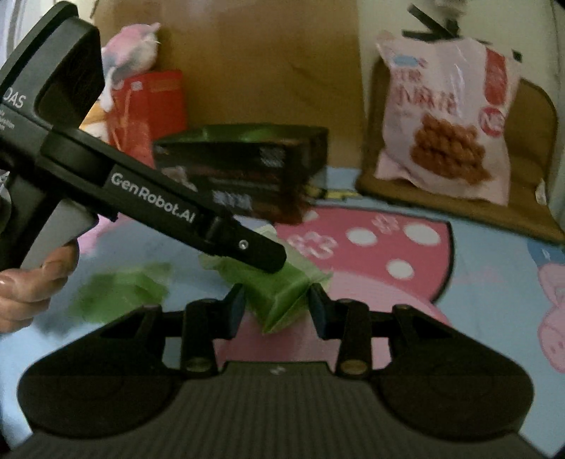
What is the Euclidean distance between the spot at pixel (400,271) and the dark open box at (247,173)?
A) 17.3 cm B) 9.8 cm C) 30.6 cm D) 5.5 cm
Answer: A
What distance separates the dark open box at (247,173) from the camera?
A) 123.9 cm B) 57.2 cm C) 26.4 cm
Answer: C
Depth estimate for the plush toy at (131,46), please.
A) 22.2 cm B) 38.1 cm
Answer: B
How far back from the lens is the red gift bag at (152,106)?
A) 20.1 cm B) 9.6 cm C) 42.2 cm D) 88.5 cm
Answer: C
Please report the distance between the lens and the spot at pixel (296,297).
A) 24.7 cm B) 13.5 cm
Answer: B
